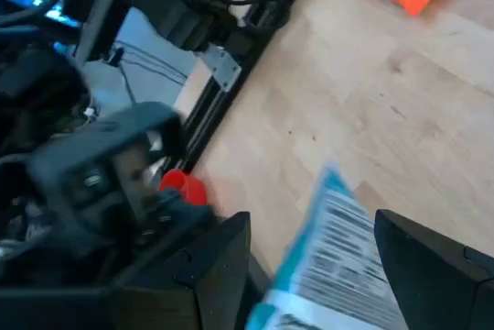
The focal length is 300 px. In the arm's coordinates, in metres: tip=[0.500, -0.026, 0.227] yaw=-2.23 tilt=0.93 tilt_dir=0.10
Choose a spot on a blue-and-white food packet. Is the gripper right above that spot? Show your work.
Blue-and-white food packet: pixel (330, 292)
Where the gripper would land: (464, 237)
Gap right in the image ≈ -0.017 m
Gap up in the image ≈ -0.030 m
Image right, in the arm's axes = (cos(yaw), sin(yaw)) = (cos(-2.23), sin(-2.23)) = (-0.612, -0.790)
Image up, in the arm's axes = (-sin(yaw), cos(yaw)) = (0.790, -0.612)
Move = gap right · image right + gap up · image up = -0.017 · (-0.612, -0.790) + (-0.030) · (0.790, -0.612) = (-0.013, 0.032) m
New position = tip + move = (0.500, -0.026) + (-0.013, 0.032) = (0.487, 0.006) m
Length of the move = √((-0.013)² + 0.032²) = 0.035 m
Lined up (within 0.02 m)? 0.035 ≥ 0.02, so no
